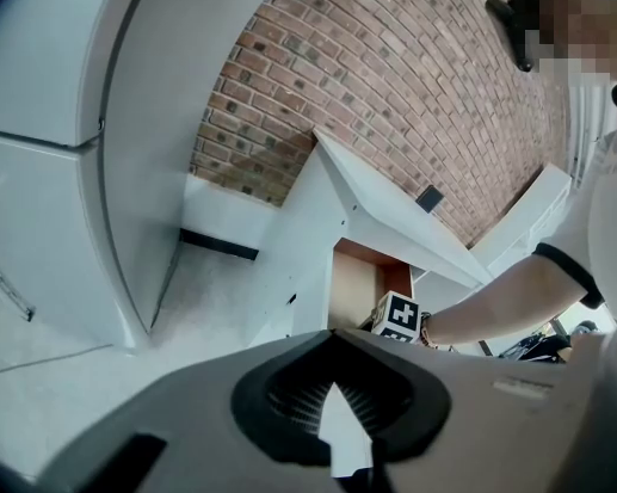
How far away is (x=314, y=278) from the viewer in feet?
1.193

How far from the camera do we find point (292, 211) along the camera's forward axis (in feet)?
1.970

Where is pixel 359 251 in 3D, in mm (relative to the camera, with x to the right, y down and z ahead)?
(148, 14, 506)

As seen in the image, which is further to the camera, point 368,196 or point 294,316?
point 294,316

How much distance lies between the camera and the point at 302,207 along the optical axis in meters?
0.524

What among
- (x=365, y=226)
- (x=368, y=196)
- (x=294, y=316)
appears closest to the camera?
(x=368, y=196)

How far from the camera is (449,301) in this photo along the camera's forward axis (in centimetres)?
74.7

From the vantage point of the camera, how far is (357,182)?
26.7 cm

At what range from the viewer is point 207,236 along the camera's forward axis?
88.9 centimetres

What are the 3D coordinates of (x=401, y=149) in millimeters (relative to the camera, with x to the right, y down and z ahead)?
(448, -480, 749)

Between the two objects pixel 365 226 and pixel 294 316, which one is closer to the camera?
pixel 365 226

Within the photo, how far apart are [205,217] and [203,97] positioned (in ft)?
1.775

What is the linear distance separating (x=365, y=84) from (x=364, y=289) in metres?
0.774

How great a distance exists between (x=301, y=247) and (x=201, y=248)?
743mm

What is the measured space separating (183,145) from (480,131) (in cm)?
143.2

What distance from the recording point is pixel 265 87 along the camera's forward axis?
529 mm

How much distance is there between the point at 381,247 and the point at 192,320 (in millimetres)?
774

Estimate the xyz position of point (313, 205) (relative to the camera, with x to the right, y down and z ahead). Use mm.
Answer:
(11, -104, 452)

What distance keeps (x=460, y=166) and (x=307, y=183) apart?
1.009m

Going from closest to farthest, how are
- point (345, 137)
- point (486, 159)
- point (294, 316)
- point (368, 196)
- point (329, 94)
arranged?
point (368, 196) → point (294, 316) → point (329, 94) → point (345, 137) → point (486, 159)

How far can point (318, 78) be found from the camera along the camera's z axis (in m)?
0.521

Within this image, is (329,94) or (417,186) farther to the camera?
(417,186)

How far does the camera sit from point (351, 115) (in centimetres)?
62.8
